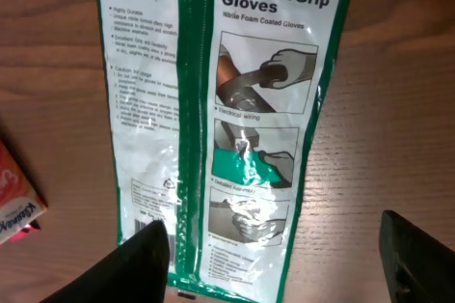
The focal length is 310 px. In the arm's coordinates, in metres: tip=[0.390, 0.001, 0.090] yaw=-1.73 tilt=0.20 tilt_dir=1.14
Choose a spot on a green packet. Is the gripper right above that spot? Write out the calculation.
Green packet: pixel (223, 23)
Where the gripper would land: (297, 133)
Gap right in the image ≈ -0.039 m
Gap up in the image ≈ 0.058 m
Image right, in the arm's axes = (cos(yaw), sin(yaw)) = (cos(-1.73), sin(-1.73)) = (-0.159, -0.987)
Image up, in the arm's axes = (-sin(yaw), cos(yaw)) = (0.987, -0.159)
Move = gap right × image right + gap up × image up = -0.039 × (-0.159, -0.987) + 0.058 × (0.987, -0.159) = (0.063, 0.029) m
New position = tip + move = (0.390, 0.001) + (0.063, 0.029) = (0.453, 0.030) m
Length of the move = √(0.063² + 0.029²) = 0.069 m
Lined up (within 0.02 m)? 0.069 ≥ 0.02, so no
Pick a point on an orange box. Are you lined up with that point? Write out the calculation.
Orange box: pixel (2, 205)
Where the gripper would land: (297, 133)
Gap right in the image ≈ -0.214 m
Gap up in the image ≈ -0.072 m
Image right, in the arm's axes = (cos(yaw), sin(yaw)) = (cos(-1.73), sin(-1.73)) = (-0.159, -0.987)
Image up, in the arm's axes = (-sin(yaw), cos(yaw)) = (0.987, -0.159)
Move = gap right × image right + gap up × image up = -0.214 × (-0.159, -0.987) + (-0.072) × (0.987, -0.159) = (-0.037, 0.223) m
New position = tip + move = (0.390, 0.001) + (-0.037, 0.223) = (0.353, 0.224) m
Length of the move = √((-0.037)² + 0.223²) = 0.226 m
Lined up (within 0.02 m)? 0.226 ≥ 0.02, so no
